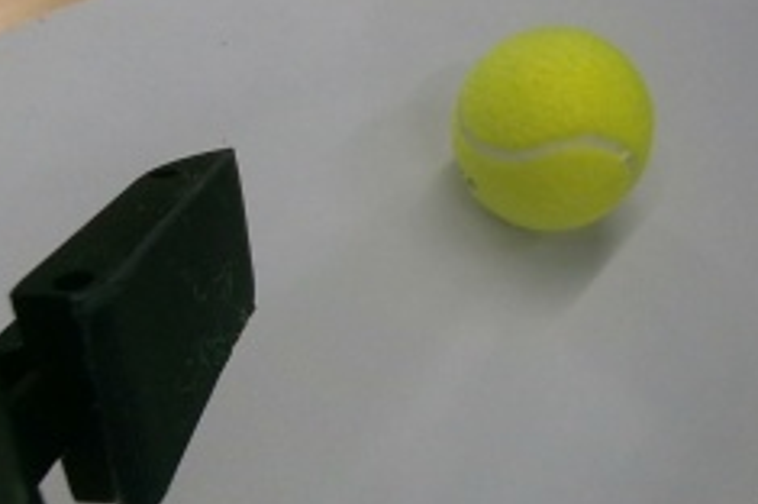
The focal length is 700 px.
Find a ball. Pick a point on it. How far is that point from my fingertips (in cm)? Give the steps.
Where the fingertips would meet: at (507, 221), depth: about 10.8 cm
Ball: at (553, 127), depth: about 20.4 cm
Forward = object depth - fingertip depth = 20.4 - 10.8 = 9.6 cm
Right of the fingertips: about 1.7 cm
Down from the fingertips: about -3.2 cm
Distance = sqrt(forward^2 + right^2 + down^2) = sqrt(9.6^2 + 1.7^2 + (-3.2)^2) = 10.3 cm
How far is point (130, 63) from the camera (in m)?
0.259
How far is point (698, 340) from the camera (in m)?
0.239
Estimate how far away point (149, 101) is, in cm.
25.1
